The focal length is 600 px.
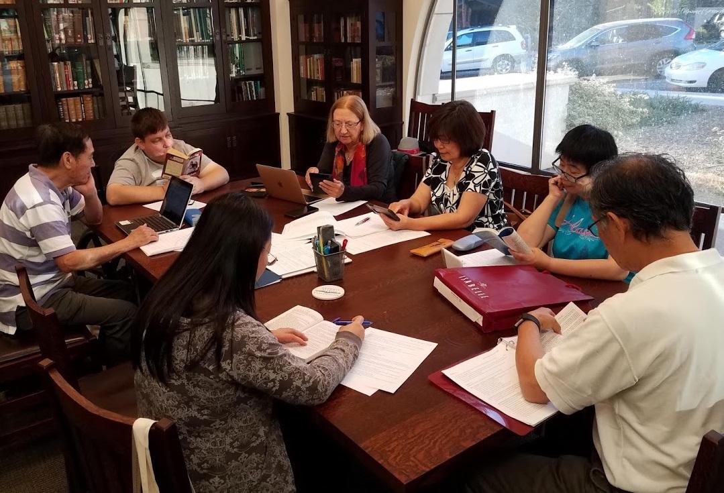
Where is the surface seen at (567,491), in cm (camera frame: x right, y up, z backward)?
(43, -51, -123)

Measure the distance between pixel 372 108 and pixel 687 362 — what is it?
387cm

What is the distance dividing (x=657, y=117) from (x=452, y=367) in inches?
114

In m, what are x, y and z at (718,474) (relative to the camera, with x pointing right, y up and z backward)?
(0.55, -0.35, -0.91)

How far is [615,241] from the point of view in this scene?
3.97 ft

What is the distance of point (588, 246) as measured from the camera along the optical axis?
197 centimetres

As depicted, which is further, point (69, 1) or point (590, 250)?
point (69, 1)

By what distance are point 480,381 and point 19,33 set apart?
4.20m

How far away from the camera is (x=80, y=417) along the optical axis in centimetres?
103

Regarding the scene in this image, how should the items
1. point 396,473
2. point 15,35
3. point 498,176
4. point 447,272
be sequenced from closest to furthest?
point 396,473 < point 447,272 < point 498,176 < point 15,35

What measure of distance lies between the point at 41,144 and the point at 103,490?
1.50 m

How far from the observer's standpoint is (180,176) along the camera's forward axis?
9.22ft

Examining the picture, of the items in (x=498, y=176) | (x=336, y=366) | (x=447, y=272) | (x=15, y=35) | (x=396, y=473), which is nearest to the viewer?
(x=396, y=473)

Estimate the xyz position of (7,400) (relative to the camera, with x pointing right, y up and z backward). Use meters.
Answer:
(-1.19, -0.52, -2.00)

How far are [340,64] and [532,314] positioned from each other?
12.5ft

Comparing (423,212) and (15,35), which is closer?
(423,212)

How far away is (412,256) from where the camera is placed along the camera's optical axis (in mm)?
2047

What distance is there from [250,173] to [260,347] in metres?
4.40

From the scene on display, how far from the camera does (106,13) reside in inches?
171

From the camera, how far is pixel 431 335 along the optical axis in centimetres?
151

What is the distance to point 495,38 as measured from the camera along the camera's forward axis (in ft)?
14.5

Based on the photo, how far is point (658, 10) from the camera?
11.2 ft

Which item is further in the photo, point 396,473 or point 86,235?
point 86,235
